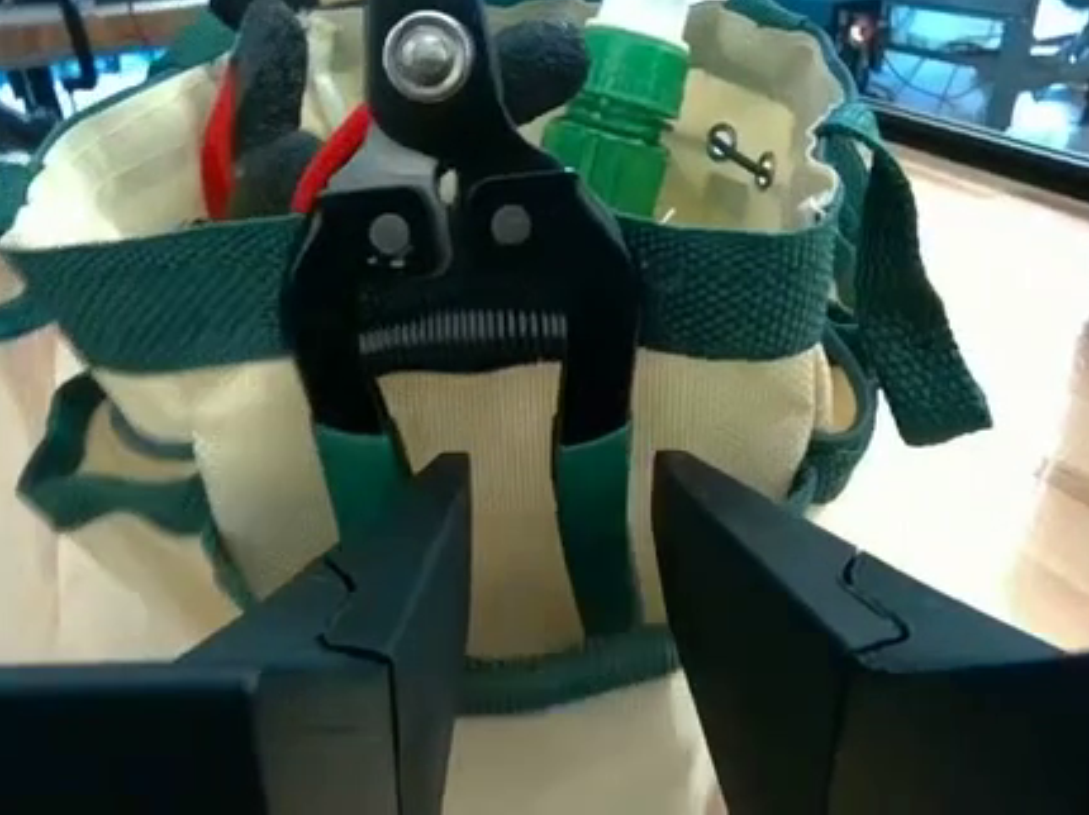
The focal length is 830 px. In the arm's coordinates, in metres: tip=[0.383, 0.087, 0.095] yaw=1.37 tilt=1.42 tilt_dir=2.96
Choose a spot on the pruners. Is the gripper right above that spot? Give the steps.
Pruners: at (457, 284)
Going straight down, the gripper lands at: (581, 517)
Gap right in the image ~ -0.013 m
Gap up in the image ~ 0.011 m
Image right, in the arm's axes = (cos(yaw), sin(yaw)) = (cos(1.37), sin(1.37)) = (0.199, 0.980)
Image up, in the arm's axes = (-sin(yaw), cos(yaw)) = (-0.980, 0.199)
Move = gap right * image right + gap up * image up = -0.013 * (0.199, 0.980) + 0.011 * (-0.980, 0.199) = (-0.013, -0.011) m
Goal = tip + move = (0.383, 0.087) + (-0.013, -0.011) = (0.370, 0.076) m
Length of the move = sqrt((-0.013)**2 + (-0.011)**2) = 0.017 m
Lined up (within 0.02 m)? 0.017 < 0.02, so yes
